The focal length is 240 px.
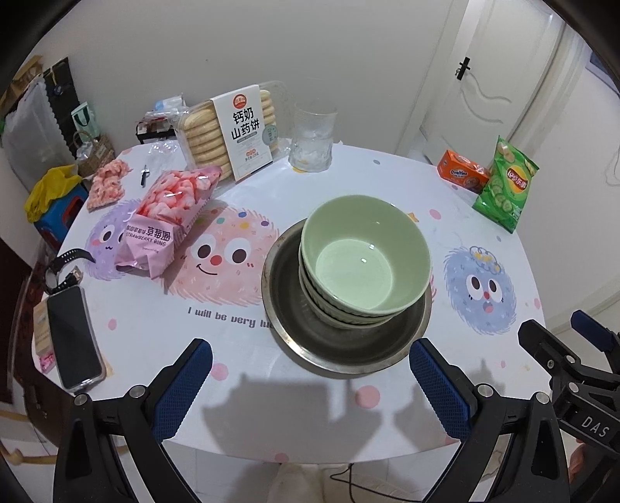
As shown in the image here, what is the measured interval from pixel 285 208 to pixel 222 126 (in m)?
0.161

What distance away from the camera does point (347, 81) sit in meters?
0.729

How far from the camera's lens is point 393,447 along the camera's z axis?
21.1 centimetres

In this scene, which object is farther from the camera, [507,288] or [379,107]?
[379,107]

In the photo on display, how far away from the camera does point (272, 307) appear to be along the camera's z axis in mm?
222

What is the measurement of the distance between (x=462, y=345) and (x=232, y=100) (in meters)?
0.481

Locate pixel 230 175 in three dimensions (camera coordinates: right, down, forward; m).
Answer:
(-0.131, -0.157, 0.350)

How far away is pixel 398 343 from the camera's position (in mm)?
227

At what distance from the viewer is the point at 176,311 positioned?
25.9 cm

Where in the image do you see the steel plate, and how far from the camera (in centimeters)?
(310, 348), 21.7 centimeters

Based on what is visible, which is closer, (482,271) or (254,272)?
(254,272)

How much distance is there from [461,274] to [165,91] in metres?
1.274

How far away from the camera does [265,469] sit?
2.218 ft

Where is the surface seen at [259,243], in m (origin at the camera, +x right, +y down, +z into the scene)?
(-0.070, -0.039, 0.317)

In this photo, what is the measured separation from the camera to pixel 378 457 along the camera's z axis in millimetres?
204

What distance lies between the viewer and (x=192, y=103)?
77.9 cm

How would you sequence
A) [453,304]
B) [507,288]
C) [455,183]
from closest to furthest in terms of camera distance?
[453,304] < [507,288] < [455,183]

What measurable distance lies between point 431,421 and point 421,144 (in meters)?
2.331
